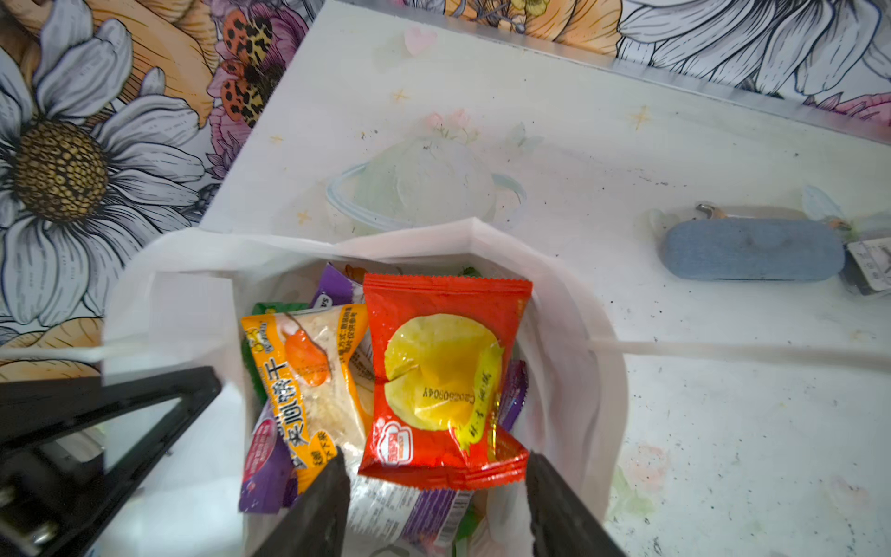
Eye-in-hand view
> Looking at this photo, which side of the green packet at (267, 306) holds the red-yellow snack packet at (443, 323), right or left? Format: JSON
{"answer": "right"}
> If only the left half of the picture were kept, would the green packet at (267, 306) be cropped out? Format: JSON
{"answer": "no"}
